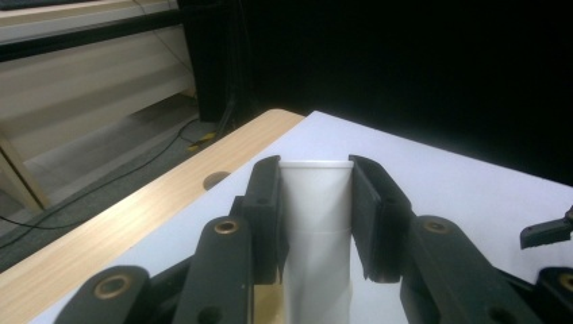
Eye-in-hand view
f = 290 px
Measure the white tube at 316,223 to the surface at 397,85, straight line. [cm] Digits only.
84
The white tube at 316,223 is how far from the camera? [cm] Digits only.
9
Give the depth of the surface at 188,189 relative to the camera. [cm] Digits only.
43
